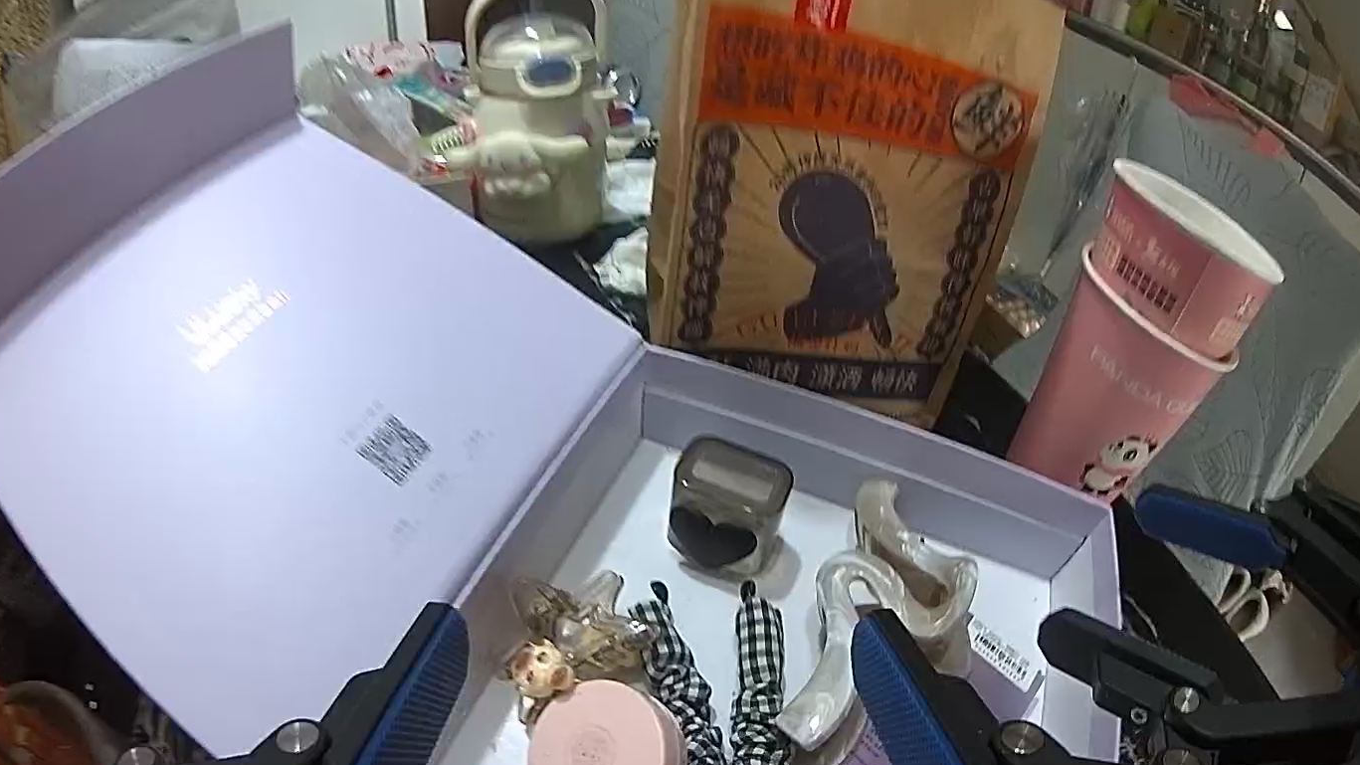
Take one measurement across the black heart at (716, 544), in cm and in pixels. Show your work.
Actual size ≈ 3.2 cm
Edges: (670, 528), (747, 556)
Size in the image = √((747 - 670)² + (556 - 528)²) = 82 px
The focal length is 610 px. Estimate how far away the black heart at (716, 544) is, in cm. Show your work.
Distance from the camera = focal length × actual size / size in the image = 610 × 3.2 / 82 = 23.8 cm
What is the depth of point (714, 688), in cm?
21.4
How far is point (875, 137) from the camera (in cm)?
19.8
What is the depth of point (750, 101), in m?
0.19
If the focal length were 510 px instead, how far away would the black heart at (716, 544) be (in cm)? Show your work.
Distance from the camera = focal length × actual size / size in the image = 510 × 3.2 / 82 = 19.9 cm
